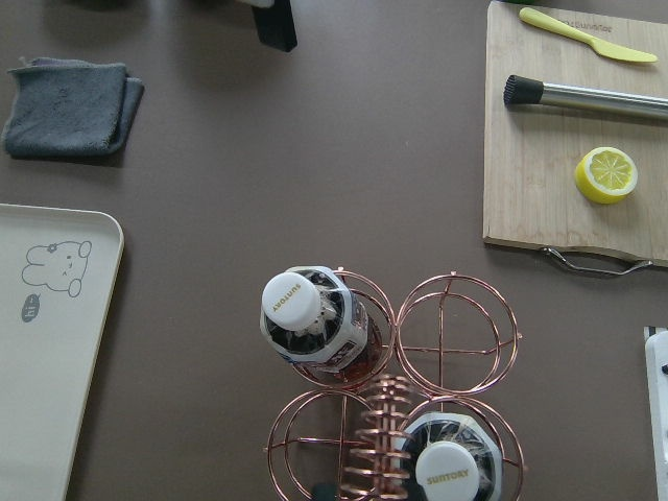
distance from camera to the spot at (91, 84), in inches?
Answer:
21.9 inches
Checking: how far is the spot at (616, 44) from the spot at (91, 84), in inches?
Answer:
25.2 inches
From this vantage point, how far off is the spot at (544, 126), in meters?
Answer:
0.556 meters
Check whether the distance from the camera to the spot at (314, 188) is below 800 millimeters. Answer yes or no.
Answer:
yes
